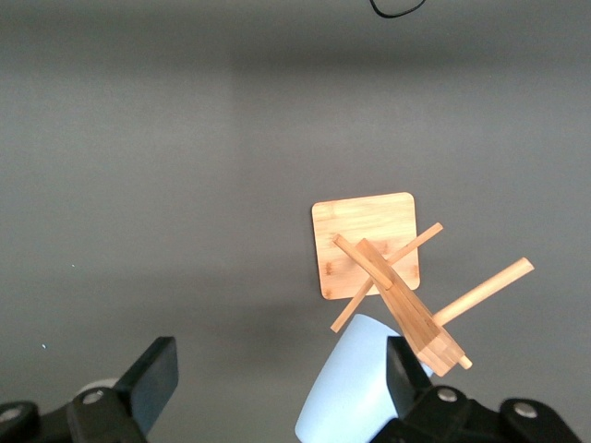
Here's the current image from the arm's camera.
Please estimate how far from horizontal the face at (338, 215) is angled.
approx. 1°
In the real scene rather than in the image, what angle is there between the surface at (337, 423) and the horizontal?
approx. 33°
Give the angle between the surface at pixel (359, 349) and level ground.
approx. 61°
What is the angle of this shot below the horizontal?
approx. 82°
